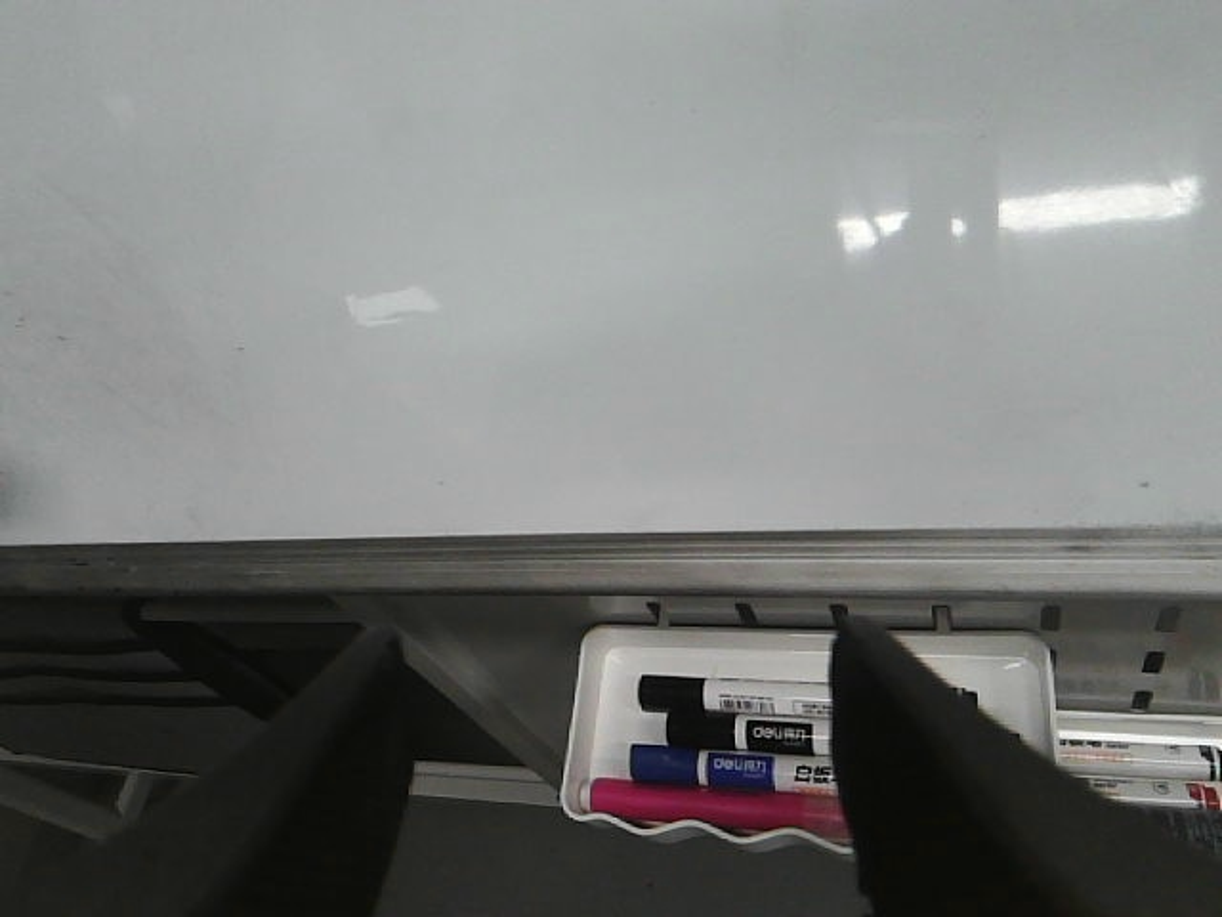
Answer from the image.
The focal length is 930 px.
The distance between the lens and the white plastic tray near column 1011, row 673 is 0.39 m.
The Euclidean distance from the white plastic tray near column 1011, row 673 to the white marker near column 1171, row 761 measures 0.11 m.
